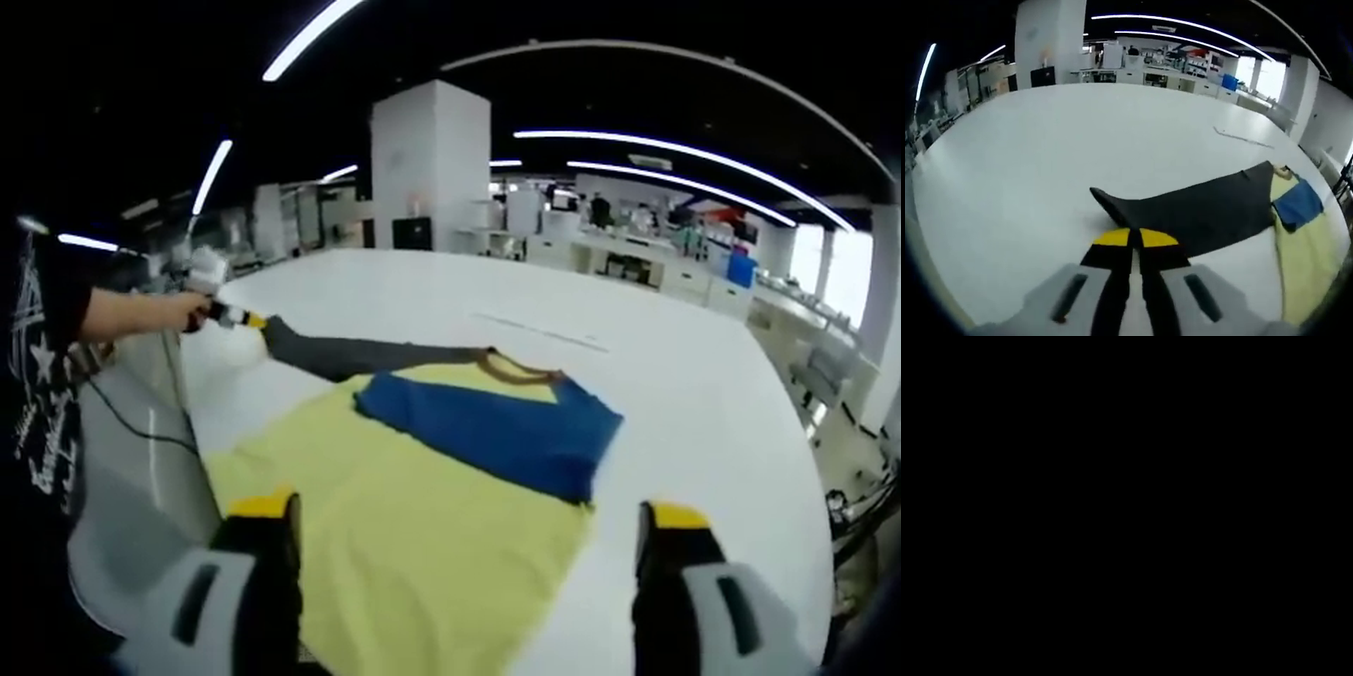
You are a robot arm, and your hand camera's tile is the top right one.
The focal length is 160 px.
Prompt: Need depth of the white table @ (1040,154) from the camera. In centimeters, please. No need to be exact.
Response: 29 cm

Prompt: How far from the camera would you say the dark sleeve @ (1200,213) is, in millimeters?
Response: 201 mm

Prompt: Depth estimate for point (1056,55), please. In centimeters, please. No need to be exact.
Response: 164 cm

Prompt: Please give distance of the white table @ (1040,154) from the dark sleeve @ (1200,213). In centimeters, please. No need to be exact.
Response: 32 cm

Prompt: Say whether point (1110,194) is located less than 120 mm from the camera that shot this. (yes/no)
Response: no

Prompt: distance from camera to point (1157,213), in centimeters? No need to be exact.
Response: 20 cm

